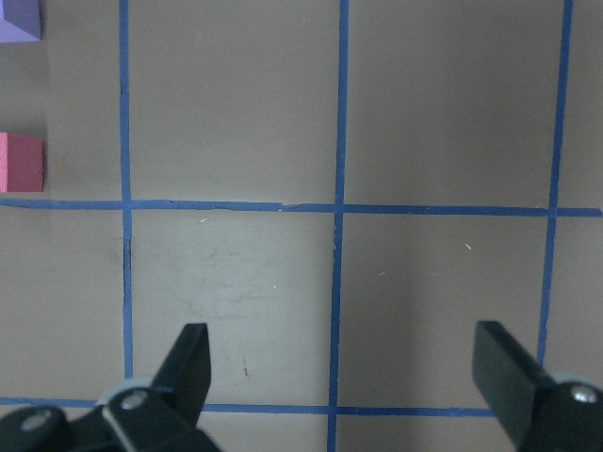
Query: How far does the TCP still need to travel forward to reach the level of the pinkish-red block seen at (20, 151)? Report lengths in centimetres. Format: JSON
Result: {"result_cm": 31.0}
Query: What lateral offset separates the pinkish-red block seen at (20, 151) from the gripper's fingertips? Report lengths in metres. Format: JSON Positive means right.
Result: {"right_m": -0.321}
